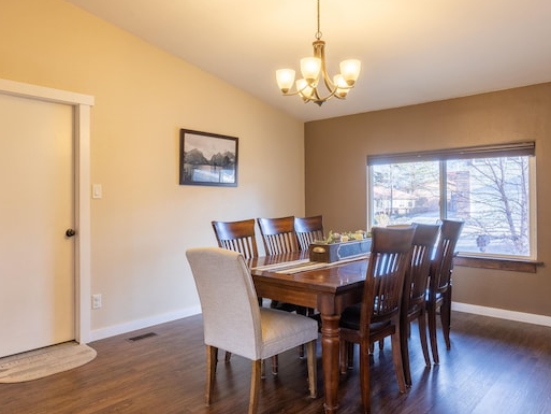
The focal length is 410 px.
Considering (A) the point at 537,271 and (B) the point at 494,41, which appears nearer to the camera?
(B) the point at 494,41

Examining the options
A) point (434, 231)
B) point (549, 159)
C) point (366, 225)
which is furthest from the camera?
point (366, 225)

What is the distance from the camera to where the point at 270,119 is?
16.1 feet

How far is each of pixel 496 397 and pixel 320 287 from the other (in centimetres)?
131

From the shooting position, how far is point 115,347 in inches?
123

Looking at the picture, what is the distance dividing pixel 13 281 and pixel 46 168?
2.86ft

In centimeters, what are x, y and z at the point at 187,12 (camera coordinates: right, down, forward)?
(-68, -150, 311)

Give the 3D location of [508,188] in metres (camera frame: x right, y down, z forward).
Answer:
(2.27, -0.18, 4.04)

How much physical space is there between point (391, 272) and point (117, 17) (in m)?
2.90

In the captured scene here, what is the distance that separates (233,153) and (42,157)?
1.90 m

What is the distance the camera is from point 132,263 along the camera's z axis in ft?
11.7

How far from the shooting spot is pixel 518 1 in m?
2.69

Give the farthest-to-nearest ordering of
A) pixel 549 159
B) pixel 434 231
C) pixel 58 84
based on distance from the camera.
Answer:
pixel 549 159
pixel 58 84
pixel 434 231

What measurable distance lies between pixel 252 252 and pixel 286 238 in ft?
1.40

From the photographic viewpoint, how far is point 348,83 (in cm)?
262

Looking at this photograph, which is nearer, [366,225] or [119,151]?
[119,151]

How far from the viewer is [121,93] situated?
3.45m

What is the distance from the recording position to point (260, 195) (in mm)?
4770

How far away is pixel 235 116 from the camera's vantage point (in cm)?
445

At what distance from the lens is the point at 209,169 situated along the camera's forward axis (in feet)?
13.6

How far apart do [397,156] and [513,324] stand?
78.4 inches

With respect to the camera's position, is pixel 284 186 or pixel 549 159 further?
pixel 284 186

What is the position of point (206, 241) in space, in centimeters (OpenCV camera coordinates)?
(-71, 35, 417)
